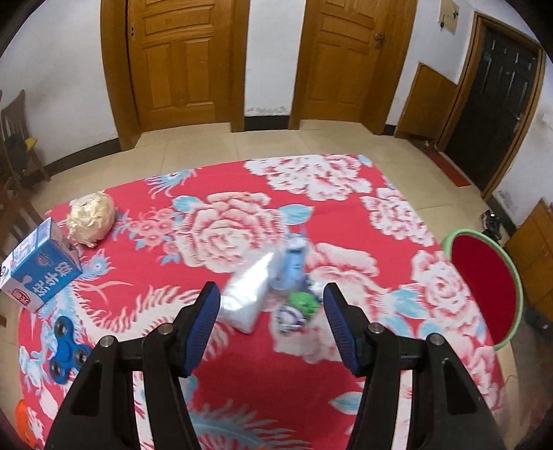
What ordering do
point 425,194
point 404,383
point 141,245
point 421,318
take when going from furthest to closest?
1. point 425,194
2. point 141,245
3. point 421,318
4. point 404,383

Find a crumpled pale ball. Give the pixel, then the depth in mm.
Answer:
[91, 213], 171 mm

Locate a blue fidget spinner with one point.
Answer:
(67, 351)

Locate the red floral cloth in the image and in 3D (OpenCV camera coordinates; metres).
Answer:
[242,377], at (-0.025, 0.113, 0.131)

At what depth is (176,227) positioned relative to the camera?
8.58 inches

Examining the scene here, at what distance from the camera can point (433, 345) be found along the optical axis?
0.06m

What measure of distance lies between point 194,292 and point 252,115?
5.139ft

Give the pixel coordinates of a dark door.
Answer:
(499, 102)

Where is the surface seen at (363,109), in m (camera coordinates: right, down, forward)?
(0.879, -1.170, 1.853)

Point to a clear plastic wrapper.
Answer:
[247,296]

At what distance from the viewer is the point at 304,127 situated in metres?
1.69

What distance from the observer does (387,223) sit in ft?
0.82

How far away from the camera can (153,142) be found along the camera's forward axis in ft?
4.58

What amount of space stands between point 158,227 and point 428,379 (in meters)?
0.25

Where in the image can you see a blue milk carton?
(40,270)

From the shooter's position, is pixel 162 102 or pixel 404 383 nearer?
pixel 404 383

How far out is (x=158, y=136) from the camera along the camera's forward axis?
4.792 feet

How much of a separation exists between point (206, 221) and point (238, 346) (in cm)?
13.5

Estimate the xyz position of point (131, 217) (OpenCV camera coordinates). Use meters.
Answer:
(-0.175, -0.010, 0.220)

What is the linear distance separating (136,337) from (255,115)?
1.61 meters

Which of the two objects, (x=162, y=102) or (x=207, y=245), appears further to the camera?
(x=162, y=102)

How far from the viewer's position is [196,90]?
1.36m

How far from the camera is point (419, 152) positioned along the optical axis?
1.77m
